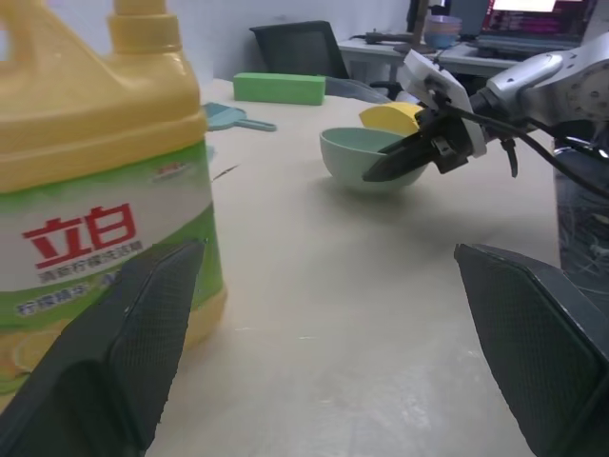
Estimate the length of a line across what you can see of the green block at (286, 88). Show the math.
Physical size ≈ 19.1 cm
Edge pixels: (234, 85), (325, 91)
Apparent size = √((325 − 234)² + (91 − 85)²) = 91 px
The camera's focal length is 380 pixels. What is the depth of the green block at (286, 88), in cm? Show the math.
Distance = focal length × physical size / apparent size = 380 × 19.1 / 91 = 79.8 cm
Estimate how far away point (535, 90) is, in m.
0.328
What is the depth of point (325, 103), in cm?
79.5
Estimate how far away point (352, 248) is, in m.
0.359
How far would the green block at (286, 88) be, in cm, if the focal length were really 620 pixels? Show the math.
Distance = focal length × physical size / apparent size = 620 × 19.1 / 91 = 130.1 cm
